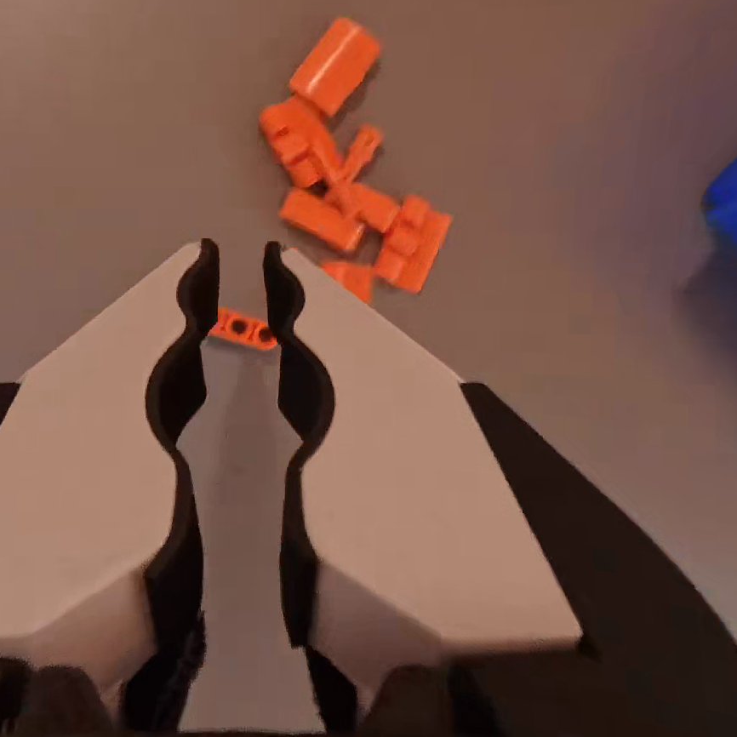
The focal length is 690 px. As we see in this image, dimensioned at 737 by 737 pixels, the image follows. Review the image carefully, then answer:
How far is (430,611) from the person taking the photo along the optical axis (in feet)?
0.23

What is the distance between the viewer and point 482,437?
3.61 inches

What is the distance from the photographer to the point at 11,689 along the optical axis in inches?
2.28

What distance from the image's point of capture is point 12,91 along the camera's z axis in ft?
0.55

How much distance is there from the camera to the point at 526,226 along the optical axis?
21.2 cm

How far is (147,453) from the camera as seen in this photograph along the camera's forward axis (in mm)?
81
